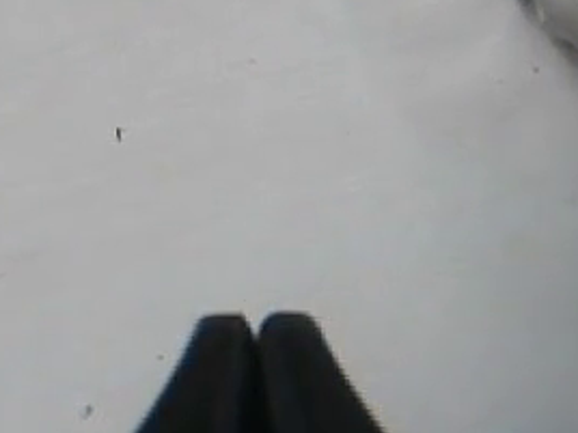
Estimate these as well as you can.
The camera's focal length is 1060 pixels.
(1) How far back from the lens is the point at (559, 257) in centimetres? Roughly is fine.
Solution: 30 cm
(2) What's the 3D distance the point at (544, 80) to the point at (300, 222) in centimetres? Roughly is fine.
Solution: 9 cm
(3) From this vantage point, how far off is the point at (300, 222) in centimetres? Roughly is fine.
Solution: 29 cm
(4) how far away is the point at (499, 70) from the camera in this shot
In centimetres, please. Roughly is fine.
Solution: 31 cm
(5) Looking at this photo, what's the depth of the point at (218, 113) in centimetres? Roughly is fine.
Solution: 29 cm
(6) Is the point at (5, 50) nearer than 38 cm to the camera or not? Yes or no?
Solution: yes
